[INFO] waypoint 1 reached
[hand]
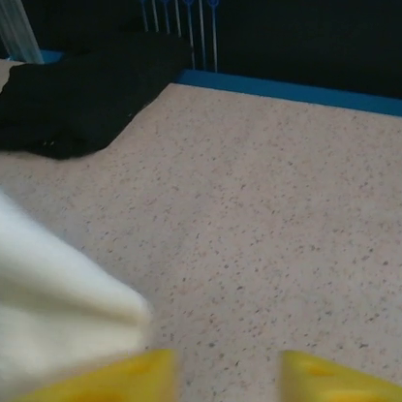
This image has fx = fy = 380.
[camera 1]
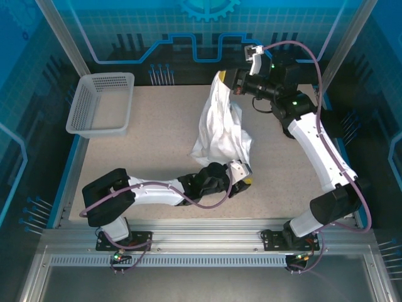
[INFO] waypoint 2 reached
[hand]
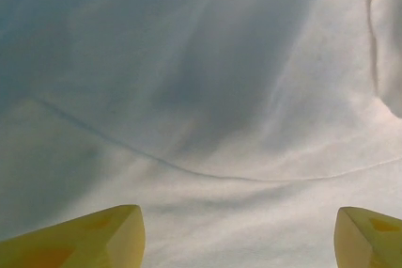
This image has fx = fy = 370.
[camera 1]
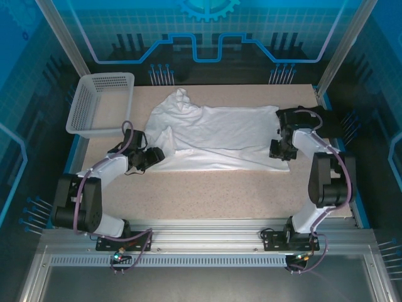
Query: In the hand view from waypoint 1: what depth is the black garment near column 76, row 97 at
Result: 38.7 cm
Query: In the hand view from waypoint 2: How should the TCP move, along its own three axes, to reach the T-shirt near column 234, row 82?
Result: 0.2 cm to the left; 1.6 cm up; 5.1 cm forward
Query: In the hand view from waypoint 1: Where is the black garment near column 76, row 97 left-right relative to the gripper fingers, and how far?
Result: 15.7 cm to the left
